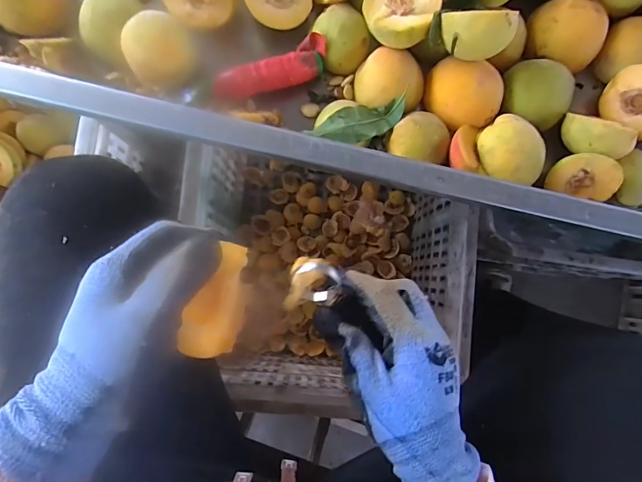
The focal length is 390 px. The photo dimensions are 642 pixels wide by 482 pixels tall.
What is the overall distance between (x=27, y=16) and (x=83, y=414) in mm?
334

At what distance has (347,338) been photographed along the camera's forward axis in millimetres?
252

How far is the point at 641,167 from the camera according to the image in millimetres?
336

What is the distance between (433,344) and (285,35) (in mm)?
294

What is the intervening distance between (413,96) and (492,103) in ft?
0.229

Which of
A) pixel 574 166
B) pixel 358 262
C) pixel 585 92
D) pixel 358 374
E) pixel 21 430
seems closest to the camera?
pixel 21 430

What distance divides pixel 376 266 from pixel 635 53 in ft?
1.570

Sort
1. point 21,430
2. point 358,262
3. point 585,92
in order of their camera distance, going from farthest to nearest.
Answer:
1. point 358,262
2. point 585,92
3. point 21,430

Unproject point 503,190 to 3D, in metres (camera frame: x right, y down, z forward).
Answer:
(0.144, -0.039, 0.304)

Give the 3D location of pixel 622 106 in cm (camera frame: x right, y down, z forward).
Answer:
(27.9, -12.4, 35.7)

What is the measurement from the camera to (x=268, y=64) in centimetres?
33.6

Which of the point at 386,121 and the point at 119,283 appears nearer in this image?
the point at 119,283

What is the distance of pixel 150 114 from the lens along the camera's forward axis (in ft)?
1.015

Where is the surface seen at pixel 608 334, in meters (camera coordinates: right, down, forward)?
(0.281, 0.091, 0.369)

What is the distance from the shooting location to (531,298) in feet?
2.642

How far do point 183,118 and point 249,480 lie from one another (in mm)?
293

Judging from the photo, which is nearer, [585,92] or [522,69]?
[522,69]

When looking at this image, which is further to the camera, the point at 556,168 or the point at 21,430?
the point at 556,168

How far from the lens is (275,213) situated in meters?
0.758

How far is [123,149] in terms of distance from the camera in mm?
608

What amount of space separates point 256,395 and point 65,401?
0.306 meters

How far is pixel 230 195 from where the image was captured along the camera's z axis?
649 mm

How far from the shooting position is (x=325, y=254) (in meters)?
0.736
